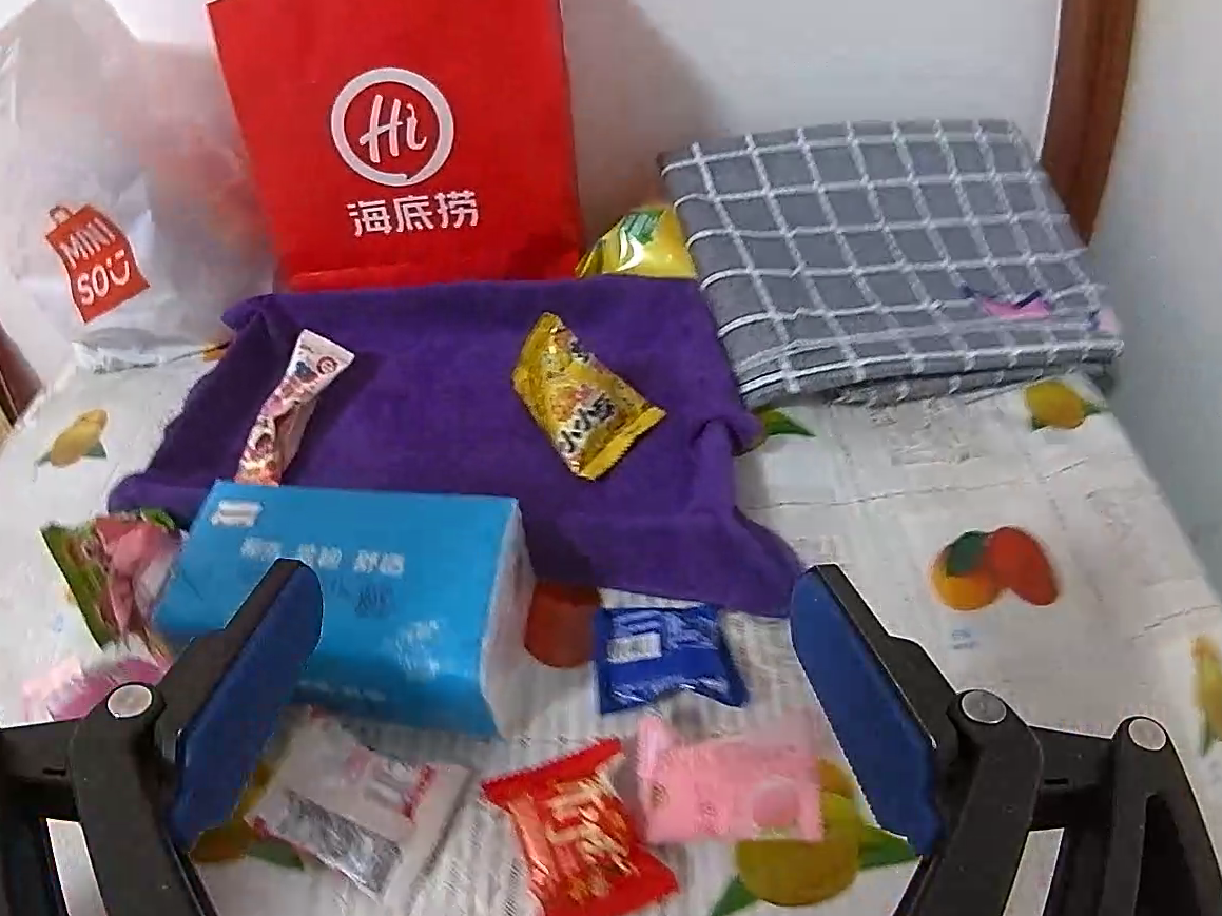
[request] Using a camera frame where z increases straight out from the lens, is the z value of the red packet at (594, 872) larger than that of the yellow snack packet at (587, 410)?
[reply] no
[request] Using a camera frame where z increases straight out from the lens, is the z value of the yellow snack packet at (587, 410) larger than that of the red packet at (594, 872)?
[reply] yes
